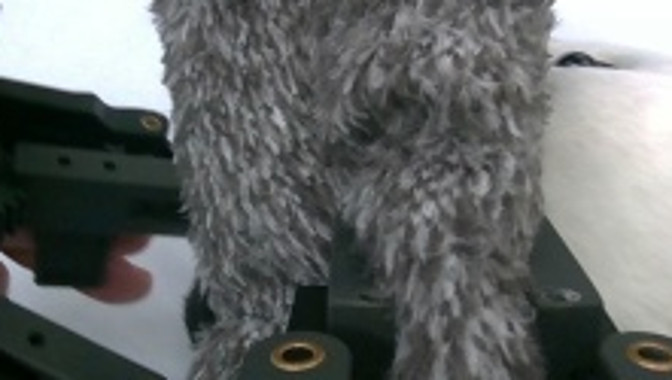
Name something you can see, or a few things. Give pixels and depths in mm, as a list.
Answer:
- cloth (378,77): 87 mm

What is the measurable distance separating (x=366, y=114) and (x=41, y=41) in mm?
314

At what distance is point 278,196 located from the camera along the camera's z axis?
10.0cm

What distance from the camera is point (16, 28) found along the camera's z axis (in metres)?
0.365

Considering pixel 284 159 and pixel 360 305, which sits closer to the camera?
pixel 360 305

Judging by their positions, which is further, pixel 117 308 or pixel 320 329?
pixel 117 308

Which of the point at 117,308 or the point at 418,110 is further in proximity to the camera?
the point at 117,308

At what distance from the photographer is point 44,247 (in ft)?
0.566

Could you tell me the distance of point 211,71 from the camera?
10.8 centimetres

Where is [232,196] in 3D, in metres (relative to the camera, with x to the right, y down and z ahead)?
(-0.016, 0.001, 0.105)

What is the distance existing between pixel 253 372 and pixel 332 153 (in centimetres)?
3.7

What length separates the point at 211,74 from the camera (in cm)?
10.8

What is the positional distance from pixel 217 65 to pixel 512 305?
6.1cm

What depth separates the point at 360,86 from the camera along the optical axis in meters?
0.089

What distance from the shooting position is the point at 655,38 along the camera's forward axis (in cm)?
25.1

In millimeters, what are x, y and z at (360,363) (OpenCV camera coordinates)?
(3, 21, 78)

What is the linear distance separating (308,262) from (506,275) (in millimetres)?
33

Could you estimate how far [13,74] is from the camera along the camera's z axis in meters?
0.345
